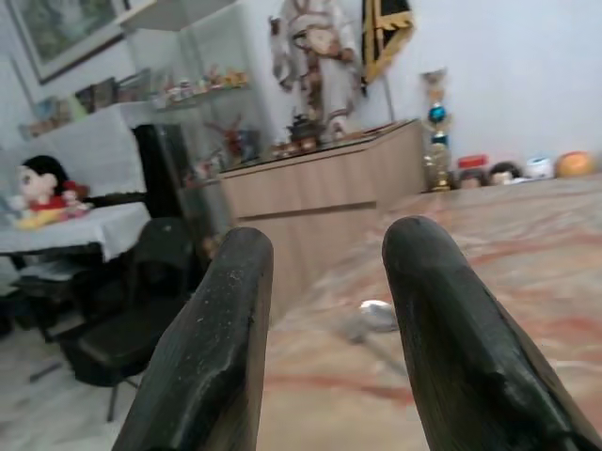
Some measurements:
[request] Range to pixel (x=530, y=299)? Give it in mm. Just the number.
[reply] 434
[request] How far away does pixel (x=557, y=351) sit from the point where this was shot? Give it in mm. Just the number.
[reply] 345
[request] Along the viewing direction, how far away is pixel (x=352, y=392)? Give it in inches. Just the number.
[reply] 14.4
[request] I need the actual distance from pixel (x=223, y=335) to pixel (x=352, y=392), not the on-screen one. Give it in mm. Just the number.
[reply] 343
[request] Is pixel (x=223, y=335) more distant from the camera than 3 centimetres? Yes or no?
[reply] Yes.
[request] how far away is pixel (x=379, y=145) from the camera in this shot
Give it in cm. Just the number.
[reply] 109.6
